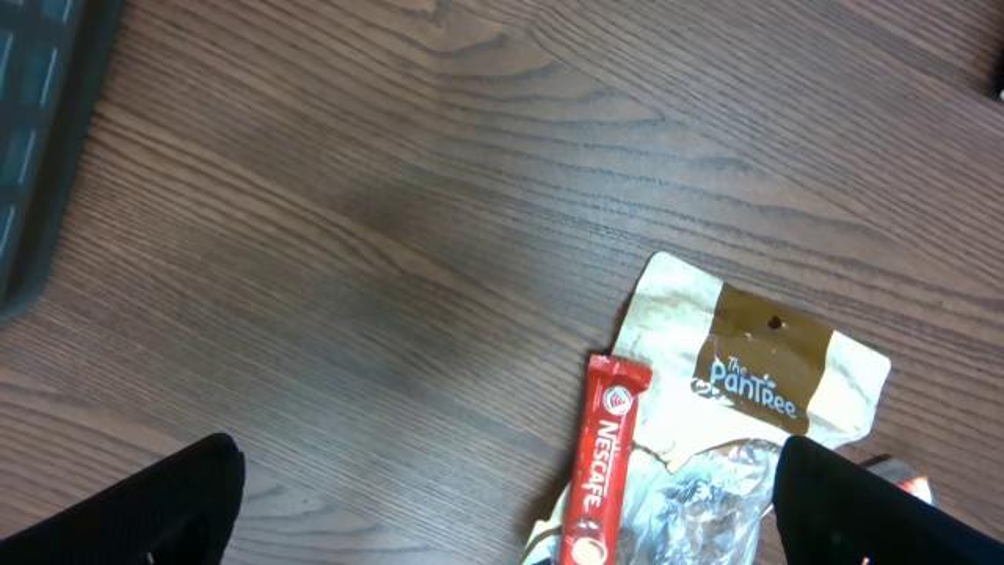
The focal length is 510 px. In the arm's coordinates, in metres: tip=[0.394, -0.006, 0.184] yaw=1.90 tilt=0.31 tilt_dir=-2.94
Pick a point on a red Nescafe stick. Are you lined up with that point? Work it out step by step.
Red Nescafe stick: pixel (618, 379)
Spot straight below the gripper: (489, 294)
Error right in the image ≈ 0.070 m
Error up in the image ≈ -0.043 m
Image right, in the arm's axes = (cos(yaw), sin(yaw)) = (cos(1.90), sin(1.90)) = (-0.323, 0.946)
Image up, in the arm's axes = (-sin(yaw), cos(yaw)) = (-0.946, -0.323)
Move = error right × image right + error up × image up = 0.070 × (-0.323, 0.946) + (-0.043) × (-0.946, -0.323) = (0.018, 0.080) m
Goal = tip + move = (0.394, -0.006) + (0.018, 0.080) = (0.412, 0.074) m
Length of the move = √(0.018² + 0.080²) = 0.082 m
Lined up (within 0.02 m)? 0.082 ≥ 0.02, so no
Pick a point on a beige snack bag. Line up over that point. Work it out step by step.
Beige snack bag: pixel (764, 377)
Spot straight below the gripper: (489, 294)
Error right in the image ≈ 0.150 m
Error up in the image ≈ -0.043 m
Image right, in the arm's axes = (cos(yaw), sin(yaw)) = (cos(1.90), sin(1.90)) = (-0.323, 0.946)
Image up, in the arm's axes = (-sin(yaw), cos(yaw)) = (-0.946, -0.323)
Move = error right × image right + error up × image up = 0.150 × (-0.323, 0.946) + (-0.043) × (-0.946, -0.323) = (-0.008, 0.156) m
Goal = tip + move = (0.394, -0.006) + (-0.008, 0.156) = (0.386, 0.150) m
Length of the move = √((-0.008)² + 0.156²) = 0.156 m
Lined up before the move (within 0.02 m)? 0.156 ≥ 0.02, so no
